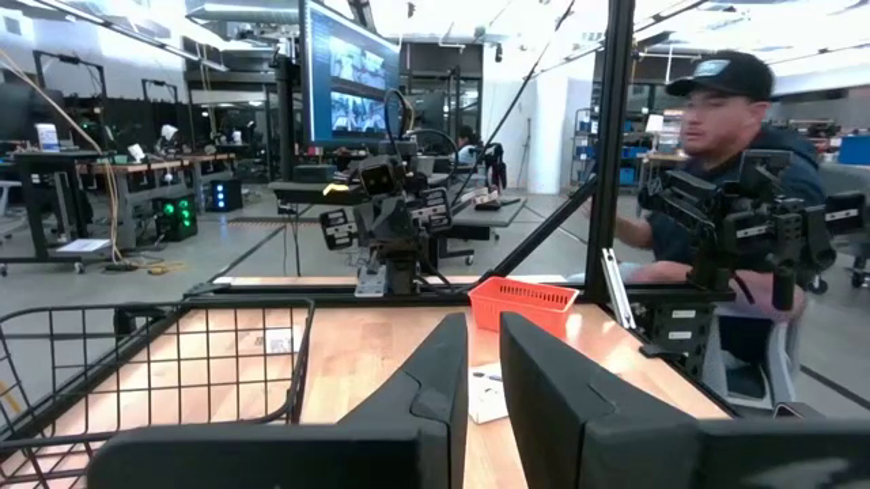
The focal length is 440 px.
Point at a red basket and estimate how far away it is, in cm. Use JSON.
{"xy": [491, 299], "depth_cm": 67.0}
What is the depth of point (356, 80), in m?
1.474
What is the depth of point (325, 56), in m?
1.298
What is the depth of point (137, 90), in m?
4.431
